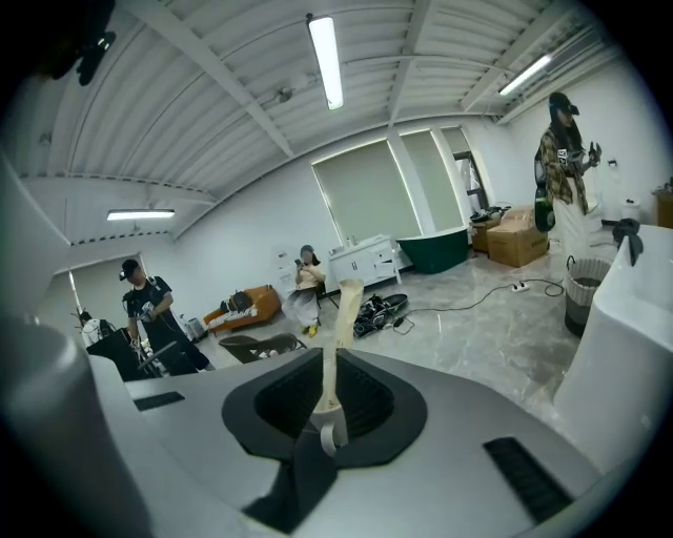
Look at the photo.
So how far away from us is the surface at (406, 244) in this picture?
7.6 feet.

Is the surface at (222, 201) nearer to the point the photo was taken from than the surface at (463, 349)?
No.

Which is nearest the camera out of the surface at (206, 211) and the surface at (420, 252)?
The surface at (420, 252).

